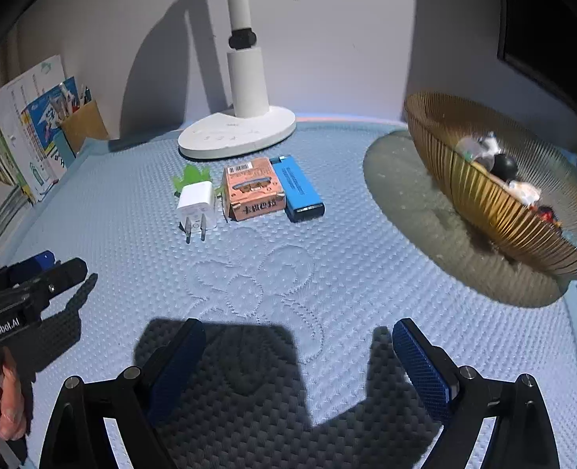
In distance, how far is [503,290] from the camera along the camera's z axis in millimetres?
122

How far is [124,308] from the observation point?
0.454ft

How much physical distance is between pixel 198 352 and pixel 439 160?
0.178 metres

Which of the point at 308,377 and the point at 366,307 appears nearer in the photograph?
the point at 308,377

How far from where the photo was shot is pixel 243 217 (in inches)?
7.23

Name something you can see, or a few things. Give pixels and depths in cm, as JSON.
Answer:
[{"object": "green toy", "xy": [192, 174], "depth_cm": 21.2}, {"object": "blue lighter", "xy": [297, 189], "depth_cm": 18.9}, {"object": "bumpy blue mat", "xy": [255, 274], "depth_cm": 15.2}, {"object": "orange box", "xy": [251, 189], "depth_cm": 18.0}, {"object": "gold bowl", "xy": [472, 187], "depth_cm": 11.1}, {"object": "white plug", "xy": [195, 205], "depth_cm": 16.6}]

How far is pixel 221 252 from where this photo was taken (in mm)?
167

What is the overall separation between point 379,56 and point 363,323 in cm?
36.3

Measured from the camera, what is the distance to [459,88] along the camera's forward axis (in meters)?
0.268

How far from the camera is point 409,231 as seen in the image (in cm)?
16.7

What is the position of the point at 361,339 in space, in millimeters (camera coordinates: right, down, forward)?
(39, 56, 118)

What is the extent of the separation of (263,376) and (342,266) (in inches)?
3.25

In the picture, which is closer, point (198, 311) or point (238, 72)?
point (198, 311)

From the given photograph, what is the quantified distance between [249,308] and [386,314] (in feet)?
0.263

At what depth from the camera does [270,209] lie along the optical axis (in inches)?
7.32

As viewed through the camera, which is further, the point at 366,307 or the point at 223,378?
the point at 366,307

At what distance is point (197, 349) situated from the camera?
0.310 feet

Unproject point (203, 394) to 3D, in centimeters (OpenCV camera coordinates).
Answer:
(-4.5, 8.3, 10.2)
